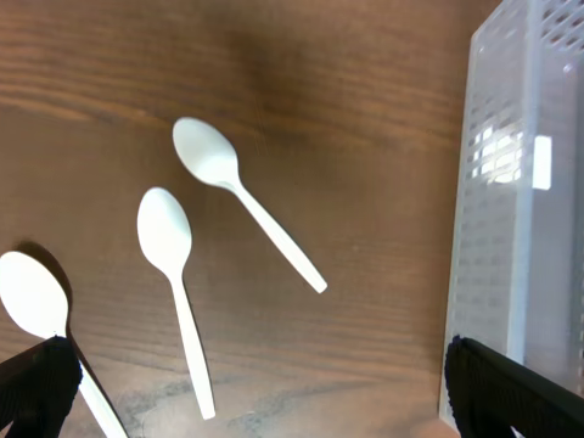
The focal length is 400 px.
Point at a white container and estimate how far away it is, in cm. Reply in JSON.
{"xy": [548, 285], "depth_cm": 31.1}
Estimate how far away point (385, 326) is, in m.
0.299
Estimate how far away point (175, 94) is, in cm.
30.5
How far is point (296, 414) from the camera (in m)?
0.284
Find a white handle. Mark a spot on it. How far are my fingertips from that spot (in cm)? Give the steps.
Where the fingertips would meet: pixel (253, 359), depth: about 9.5 cm
White handle: pixel (287, 247), depth: about 29.8 cm
Ahead = object depth - fingertip depth = 29.8 - 9.5 = 20.3 cm
Right of the fingertips: about 2.4 cm
Down from the fingertips: about -1.3 cm
Straight-line distance = sqrt(ahead^2 + right^2 + down^2) = sqrt(20.3^2 + 2.4^2 + (-1.3)^2) = 20.5 cm
